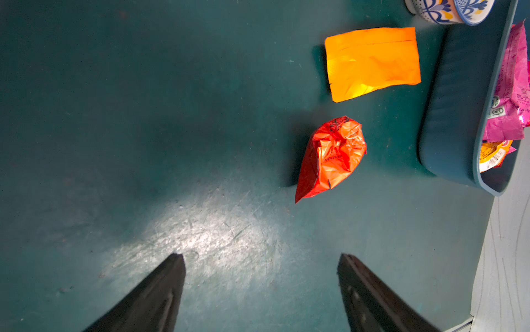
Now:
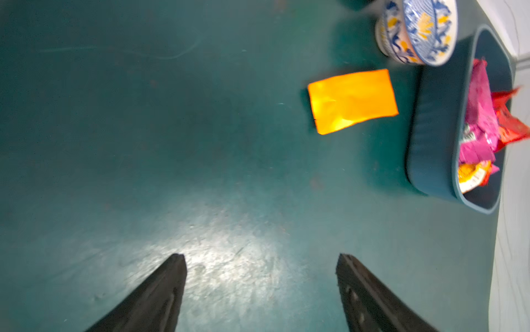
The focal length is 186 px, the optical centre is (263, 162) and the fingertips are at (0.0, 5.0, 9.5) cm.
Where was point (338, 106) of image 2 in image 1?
[357, 69]
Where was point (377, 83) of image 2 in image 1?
[402, 43]
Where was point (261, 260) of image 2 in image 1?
[262, 244]
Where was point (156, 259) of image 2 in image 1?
[138, 245]
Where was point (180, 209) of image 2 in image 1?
[166, 186]
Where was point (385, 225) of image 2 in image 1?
[392, 207]
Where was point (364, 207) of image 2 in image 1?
[373, 187]
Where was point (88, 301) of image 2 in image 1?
[51, 296]
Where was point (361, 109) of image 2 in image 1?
[382, 73]
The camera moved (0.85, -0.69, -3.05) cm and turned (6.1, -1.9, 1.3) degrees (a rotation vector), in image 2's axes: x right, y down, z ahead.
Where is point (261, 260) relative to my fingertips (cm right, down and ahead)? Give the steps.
Match in image 1: (262, 244)
Lens distortion: small
Corrected for the turn = (262, 244) rotated by (-6.1, 1.9, -1.3) degrees = (270, 269)
Parallax in x = 270 - 261 = 9 px, too small to triangulate
Depth ≈ 19.3 cm
Right of the camera ≈ -0.2 cm
Down from the camera ≈ 9.5 cm
Offset = (right, down, depth) - fingertips = (-0.2, 9.5, 19.3) - (0.0, 5.0, 9.5) = (-0.2, 4.5, 9.8) cm
Between the fingers? no
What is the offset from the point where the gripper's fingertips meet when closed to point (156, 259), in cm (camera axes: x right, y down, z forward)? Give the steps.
Match in image 1: (138, 245)
Lens distortion: small
Corrected for the turn = (138, 245) rotated by (-6.1, 1.9, -1.3) degrees = (142, 271)
Parallax in x = 142 - 156 = -14 px
Pixels from centre = 142 - 263 = -121 px
Depth = (focal length × move right - pixels from centre × move ahead) / parallax = (186 × 0.85 - (-121) × (-3.05)) / (-14) = (158.1 - 369.05) / (-14) = -210.95 / (-14) = 15.1 cm
Right of the camera ≈ -8.7 cm
Down from the camera ≈ 7.4 cm
Offset = (right, down, depth) - fingertips = (-8.7, 7.4, 15.1) - (0.0, 5.0, 9.5) = (-8.7, 2.4, 5.6) cm
Between the fingers? no
